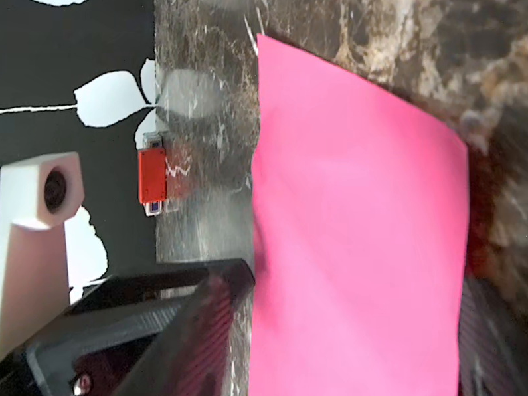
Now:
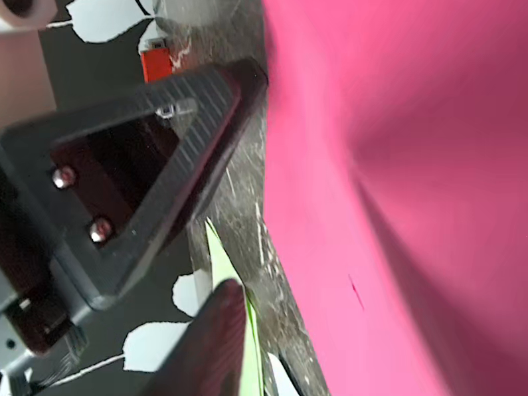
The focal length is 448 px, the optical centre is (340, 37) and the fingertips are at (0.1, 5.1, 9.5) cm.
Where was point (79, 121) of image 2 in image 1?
[100, 334]
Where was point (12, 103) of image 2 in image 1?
[38, 287]
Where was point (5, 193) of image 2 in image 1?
out of view
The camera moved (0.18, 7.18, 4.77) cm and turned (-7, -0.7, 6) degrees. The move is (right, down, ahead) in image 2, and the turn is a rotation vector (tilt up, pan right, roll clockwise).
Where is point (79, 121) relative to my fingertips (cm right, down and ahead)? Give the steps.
Match in image 1: (100, 334)
Lens distortion: small, but non-square pixels can throw off triangulation
Depth by eye ≈ 15.0 cm
Right of the camera ≈ -8.8 cm
Down from the camera ≈ 2.6 cm
Offset = (right, down, depth) - fingertips = (-8.8, 2.6, 15.0) - (0.1, 5.1, 9.5) = (-8.9, -2.5, 5.5) cm
If I closed now, would that point be between the fingertips? no
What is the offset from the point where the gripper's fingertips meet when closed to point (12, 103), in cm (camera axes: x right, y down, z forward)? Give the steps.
Match in image 1: (38, 287)
Lens distortion: small, but non-square pixels can throw off triangulation
Depth by eye ≈ 17.8 cm
Right of the camera = (x - centre x) × depth / focal length = (12 - 340) × 17.8 / 448 = -13.0 cm
Down from the camera = (y - centre y) × depth / focal length = (103 - 37) × 17.8 / 448 = 2.6 cm
Offset = (right, down, depth) - fingertips = (-13.0, 2.6, 17.8) - (0.1, 5.1, 9.5) = (-13.1, -2.5, 8.3) cm
If I closed now, would that point be between the fingertips? no
